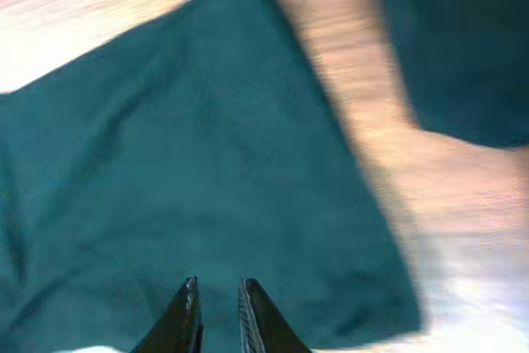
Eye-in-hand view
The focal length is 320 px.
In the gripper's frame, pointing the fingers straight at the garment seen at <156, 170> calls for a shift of 2.4 in left and 1.5 in down.
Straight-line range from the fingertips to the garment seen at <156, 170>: 7.7 in.
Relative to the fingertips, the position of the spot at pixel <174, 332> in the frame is lower.
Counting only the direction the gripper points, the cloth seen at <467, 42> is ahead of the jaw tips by 5.9 in.
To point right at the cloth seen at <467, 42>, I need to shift 6.1 in right and 2.6 in up.
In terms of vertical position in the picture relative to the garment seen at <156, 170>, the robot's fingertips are further down.
